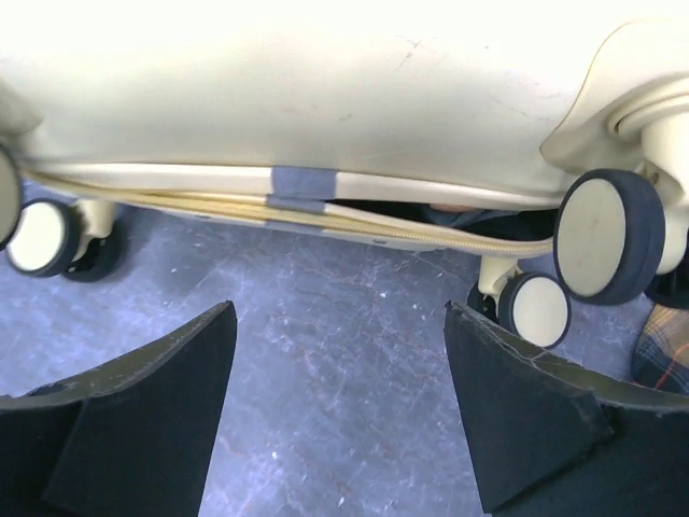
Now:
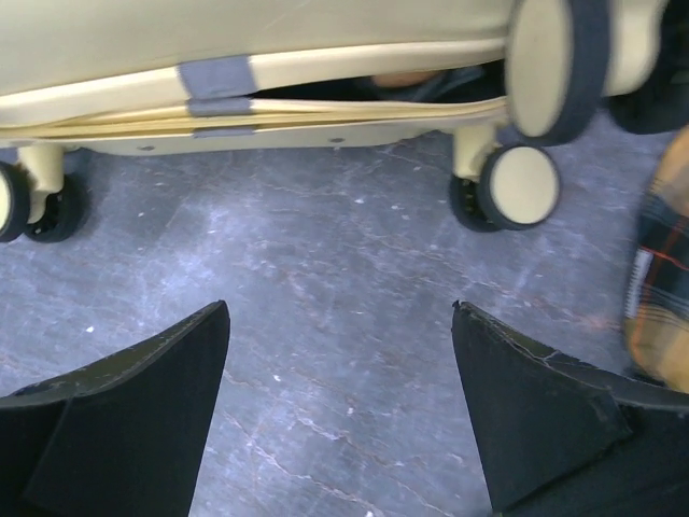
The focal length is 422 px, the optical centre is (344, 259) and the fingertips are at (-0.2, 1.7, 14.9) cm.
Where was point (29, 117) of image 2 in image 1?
[118, 182]
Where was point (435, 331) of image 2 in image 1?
[435, 431]
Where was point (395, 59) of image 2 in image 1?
[458, 197]
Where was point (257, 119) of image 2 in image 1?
[325, 220]
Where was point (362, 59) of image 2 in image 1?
[431, 192]
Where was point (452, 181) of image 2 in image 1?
[471, 292]
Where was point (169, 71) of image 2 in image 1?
[261, 170]
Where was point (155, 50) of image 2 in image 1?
[254, 152]
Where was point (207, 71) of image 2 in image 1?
[296, 176]
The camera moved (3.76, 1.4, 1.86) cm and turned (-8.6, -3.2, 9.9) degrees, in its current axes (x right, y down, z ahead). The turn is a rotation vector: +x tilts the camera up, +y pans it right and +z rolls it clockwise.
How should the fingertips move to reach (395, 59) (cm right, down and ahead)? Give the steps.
Match in image 1: (458, 197)
Lens distortion: small
Corrected for the turn = (458, 197) rotated by (8.6, 3.2, -9.9) degrees = (470, 107)
Disparity in x = 470 - 395 = 75 px
Pixels from centre = 470 - 344 = 126 px
Depth = (focal length * move right - pixels from centre * move ahead) / disparity = (422 * 3.76 - 126 * 1.86) / 75 = (1586.72 - 234.36) / 75 = 1352.36 / 75 = 18.0 cm
Right of the camera = (x - centre x) * depth / focal length = (395 - 344) * 18.0 / 422 = 2.2 cm
Down from the camera = (y - centre y) * depth / focal length = (59 - 259) * 18.0 / 422 = -8.5 cm
From the fingertips = (right, down, depth) - fingertips = (2.2, -8.5, 18.0) - (-0.2, 1.7, 14.9) = (2.4, -10.2, 3.1) cm
Between the fingers? no
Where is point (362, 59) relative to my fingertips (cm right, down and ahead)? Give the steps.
Match in image 1: (431, 192)
Lens distortion: small
Corrected for the turn = (431, 192) rotated by (8.6, 3.2, -9.9) degrees = (441, 107)
Disparity in x = 441 - 362 = 79 px
Pixels from centre = 441 - 344 = 97 px
Depth = (focal length * move right - pixels from centre * move ahead) / disparity = (422 * 3.76 - 97 * 1.86) / 79 = (1586.72 - 180.42) / 79 = 1406.3 / 79 = 17.8 cm
Right of the camera = (x - centre x) * depth / focal length = (362 - 344) * 17.8 / 422 = 0.8 cm
Down from the camera = (y - centre y) * depth / focal length = (59 - 259) * 17.8 / 422 = -8.4 cm
From the fingertips = (right, down, depth) - fingertips = (0.8, -8.4, 17.8) - (-0.2, 1.7, 14.9) = (1.0, -10.1, 2.9) cm
Between the fingers? no
